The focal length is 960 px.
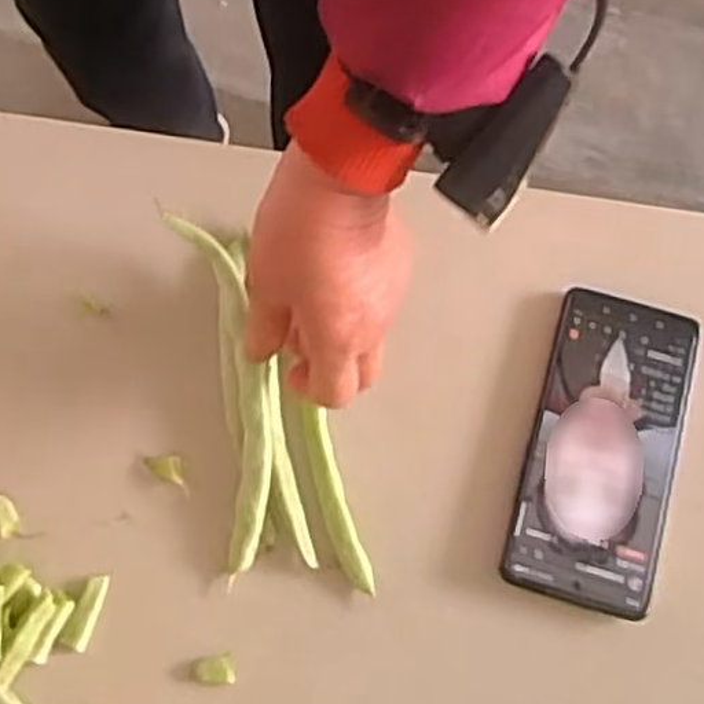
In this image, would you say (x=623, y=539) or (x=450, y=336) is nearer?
(x=623, y=539)

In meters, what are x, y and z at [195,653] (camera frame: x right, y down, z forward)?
(-0.077, 0.150, 0.481)

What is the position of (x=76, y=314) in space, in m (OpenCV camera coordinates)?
(-0.152, -0.021, 0.530)

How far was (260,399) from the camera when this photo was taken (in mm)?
499

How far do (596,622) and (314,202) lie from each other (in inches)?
10.30

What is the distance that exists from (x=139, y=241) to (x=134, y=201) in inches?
0.95

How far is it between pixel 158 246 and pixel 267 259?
0.147 m

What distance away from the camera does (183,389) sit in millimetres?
516

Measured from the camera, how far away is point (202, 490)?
1.644 ft

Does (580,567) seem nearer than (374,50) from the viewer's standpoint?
No

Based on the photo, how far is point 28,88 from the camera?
1.174 metres

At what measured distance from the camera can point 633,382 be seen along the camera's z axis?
0.509 metres

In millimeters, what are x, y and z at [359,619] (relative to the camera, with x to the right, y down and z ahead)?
(4, 135, 490)

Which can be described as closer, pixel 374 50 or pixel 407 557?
pixel 374 50

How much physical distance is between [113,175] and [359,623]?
0.930 ft

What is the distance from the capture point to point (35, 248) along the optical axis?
21.31 inches

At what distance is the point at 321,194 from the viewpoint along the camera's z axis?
0.396 meters

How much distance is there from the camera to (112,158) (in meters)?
0.551

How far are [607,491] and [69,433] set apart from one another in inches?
11.16

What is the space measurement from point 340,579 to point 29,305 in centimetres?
22.7

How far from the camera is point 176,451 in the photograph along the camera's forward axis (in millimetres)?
507

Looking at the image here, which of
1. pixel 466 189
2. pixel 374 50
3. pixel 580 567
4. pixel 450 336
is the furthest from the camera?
pixel 450 336

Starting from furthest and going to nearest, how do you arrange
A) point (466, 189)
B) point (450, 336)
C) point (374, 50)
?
point (450, 336)
point (466, 189)
point (374, 50)
